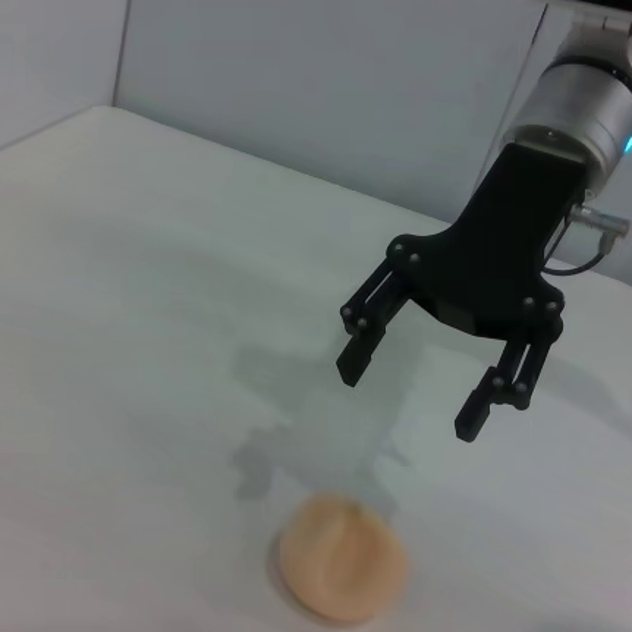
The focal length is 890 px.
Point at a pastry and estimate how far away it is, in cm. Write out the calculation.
Position in the image: (340, 557)
Edge pixels: (292, 518), (390, 605)
Apparent size = sqrt((390 - 292)^2 + (605 - 518)^2) = 131 px
Real size: about 6.7 cm
Distance from the camera = focal length * real size / apparent size = 890 * 6.7 / 131 = 45.5 cm
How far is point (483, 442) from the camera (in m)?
0.595
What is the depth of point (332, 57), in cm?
88.6
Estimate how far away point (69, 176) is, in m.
0.782
